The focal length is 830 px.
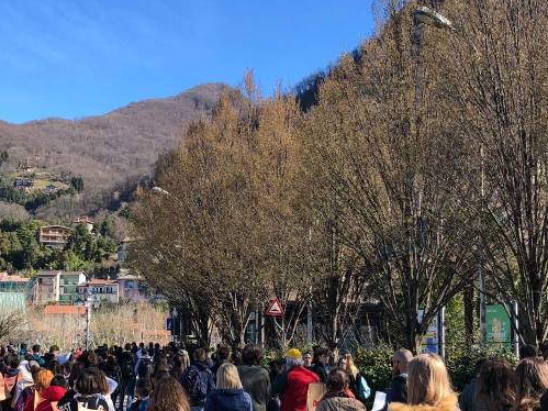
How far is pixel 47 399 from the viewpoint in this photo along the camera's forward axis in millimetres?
8561

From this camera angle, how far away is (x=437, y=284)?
21202mm

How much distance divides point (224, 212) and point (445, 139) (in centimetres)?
1375

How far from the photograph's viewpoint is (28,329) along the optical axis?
5727 cm

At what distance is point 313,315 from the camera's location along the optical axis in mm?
34388

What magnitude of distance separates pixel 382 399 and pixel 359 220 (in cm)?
1093

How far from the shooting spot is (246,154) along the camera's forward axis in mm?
28662

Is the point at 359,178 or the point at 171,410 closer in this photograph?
the point at 171,410

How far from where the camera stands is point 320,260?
82.9ft

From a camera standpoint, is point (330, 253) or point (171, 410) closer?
point (171, 410)

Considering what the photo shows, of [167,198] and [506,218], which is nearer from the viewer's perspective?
[506,218]

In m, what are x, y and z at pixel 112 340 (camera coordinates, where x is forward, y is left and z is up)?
(63.70, 12.63, -10.52)

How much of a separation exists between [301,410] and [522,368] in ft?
19.3

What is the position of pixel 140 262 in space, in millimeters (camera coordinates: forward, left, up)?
(36799, 6011, -2536)

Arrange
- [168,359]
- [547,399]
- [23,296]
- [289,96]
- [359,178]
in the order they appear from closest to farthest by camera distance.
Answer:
[547,399]
[168,359]
[359,178]
[289,96]
[23,296]

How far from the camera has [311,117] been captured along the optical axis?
818 inches

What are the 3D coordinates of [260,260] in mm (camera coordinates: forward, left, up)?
(27975, 458, -1879)

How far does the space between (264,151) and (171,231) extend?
662 centimetres

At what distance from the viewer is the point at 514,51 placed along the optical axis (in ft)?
47.4

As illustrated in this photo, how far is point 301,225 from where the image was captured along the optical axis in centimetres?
2538

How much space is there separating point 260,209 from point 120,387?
780 cm

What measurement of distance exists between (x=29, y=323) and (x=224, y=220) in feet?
109

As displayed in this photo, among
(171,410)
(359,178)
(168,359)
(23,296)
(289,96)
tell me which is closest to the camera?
(171,410)
